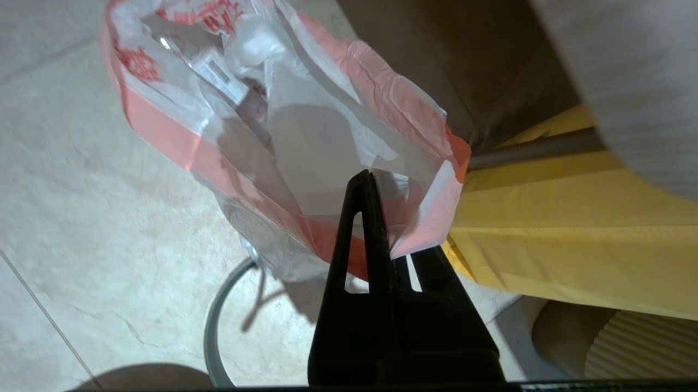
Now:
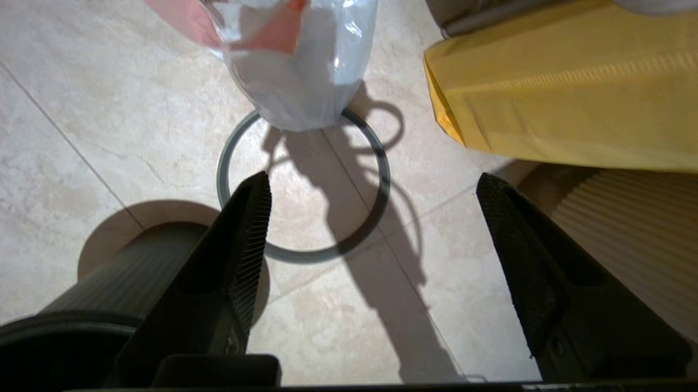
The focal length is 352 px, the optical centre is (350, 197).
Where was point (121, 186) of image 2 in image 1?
[92, 351]
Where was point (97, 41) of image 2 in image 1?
[89, 197]
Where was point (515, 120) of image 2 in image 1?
[533, 265]
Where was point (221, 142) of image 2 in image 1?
[211, 293]
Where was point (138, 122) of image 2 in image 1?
[121, 277]
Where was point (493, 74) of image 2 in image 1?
[502, 219]
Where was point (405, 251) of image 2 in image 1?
out of view
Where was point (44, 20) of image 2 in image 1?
[38, 181]
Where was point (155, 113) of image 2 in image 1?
[141, 266]
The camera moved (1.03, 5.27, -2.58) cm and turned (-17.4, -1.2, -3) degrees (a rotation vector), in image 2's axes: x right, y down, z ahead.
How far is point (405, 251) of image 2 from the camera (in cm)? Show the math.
Same point in image 1: out of view, so can't triangulate
Estimated depth ≈ 60.3 cm
